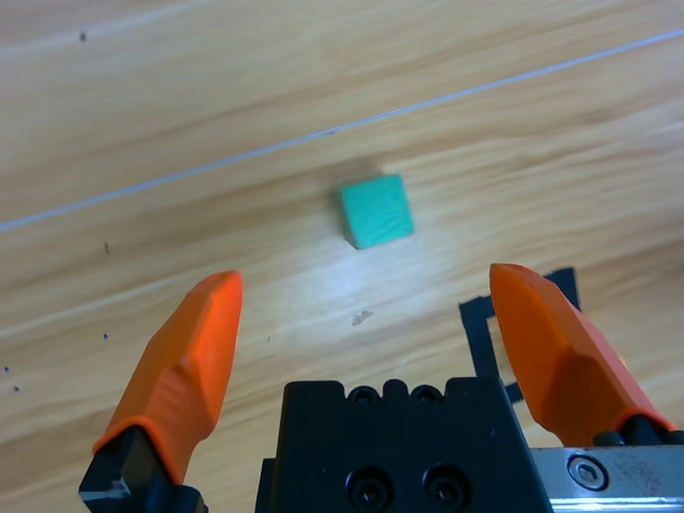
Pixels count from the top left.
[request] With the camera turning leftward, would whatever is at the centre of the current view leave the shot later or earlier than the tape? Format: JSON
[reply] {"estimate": "later"}
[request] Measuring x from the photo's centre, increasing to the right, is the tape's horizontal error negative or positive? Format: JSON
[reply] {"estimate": "positive"}
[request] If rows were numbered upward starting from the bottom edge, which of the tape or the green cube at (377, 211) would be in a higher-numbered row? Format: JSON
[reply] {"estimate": "the green cube"}
